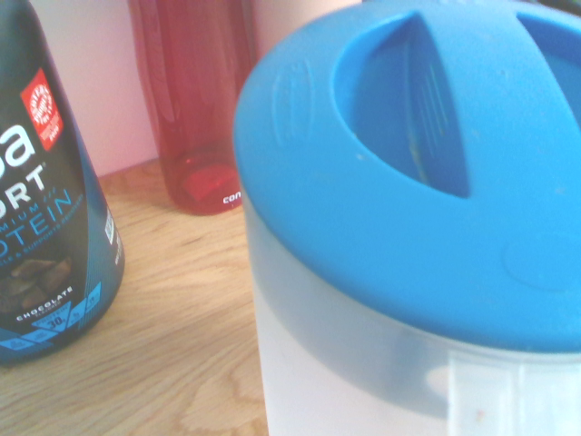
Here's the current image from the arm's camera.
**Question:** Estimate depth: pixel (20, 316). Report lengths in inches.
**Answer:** 12.2 in

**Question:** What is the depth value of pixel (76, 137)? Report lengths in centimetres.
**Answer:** 30.5 cm

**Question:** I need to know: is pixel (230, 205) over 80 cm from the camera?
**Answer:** no

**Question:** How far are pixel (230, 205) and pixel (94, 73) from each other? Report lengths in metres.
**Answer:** 0.139 m

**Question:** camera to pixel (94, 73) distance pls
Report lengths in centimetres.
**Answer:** 41.0 cm

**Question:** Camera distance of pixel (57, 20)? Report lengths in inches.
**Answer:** 14.7 in

